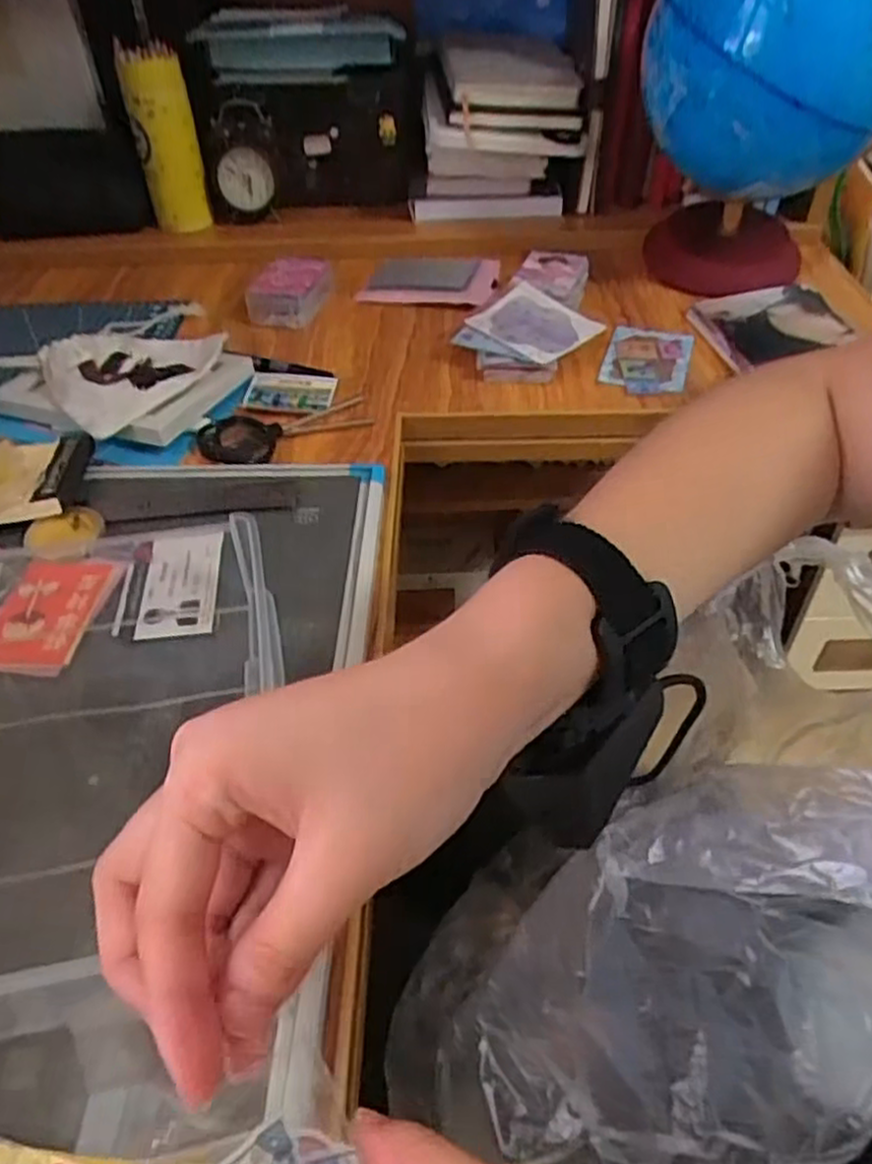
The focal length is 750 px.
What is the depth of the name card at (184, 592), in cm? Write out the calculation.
Edge pixels: (184, 531), (171, 639)
Actual size ≈ 6.4 cm
Apparent size = sqrt((184 - 171)^2 + (639 - 531)^2) = 109 px
Depth = focal length * actual size / apparent size = 750 * 6.4 / 109 = 44.0 cm
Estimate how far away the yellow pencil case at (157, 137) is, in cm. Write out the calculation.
Edge pixels: (144, 47), (188, 234)
Actual size ≈ 20.5 cm
Apparent size = sqrt((188 - 144)^2 + (234 - 47)^2) = 192 px
Depth = focal length * actual size / apparent size = 750 * 20.5 / 192 = 80.1 cm
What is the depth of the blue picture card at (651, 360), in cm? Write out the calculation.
Edge pixels: (602, 360), (690, 360)
Actual size ≈ 7.7 cm
Apparent size = 690 - 602 = 88 px
Depth = focal length * actual size / apparent size = 750 * 7.7 / 88 = 65.6 cm
